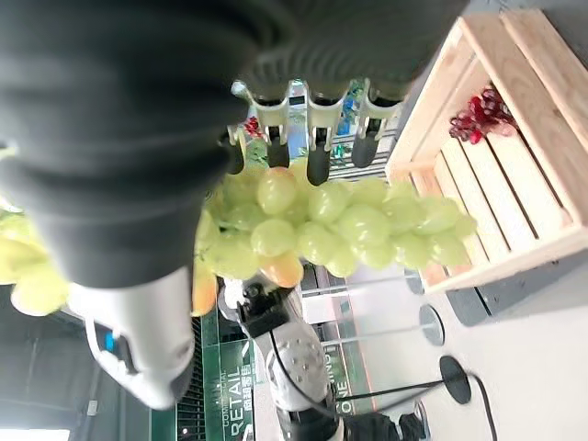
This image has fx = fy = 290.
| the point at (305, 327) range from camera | 14 in |
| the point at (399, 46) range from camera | 3 in |
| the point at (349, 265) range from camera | 6 in |
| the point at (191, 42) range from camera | 2 in |
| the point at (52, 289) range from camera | 6 in |
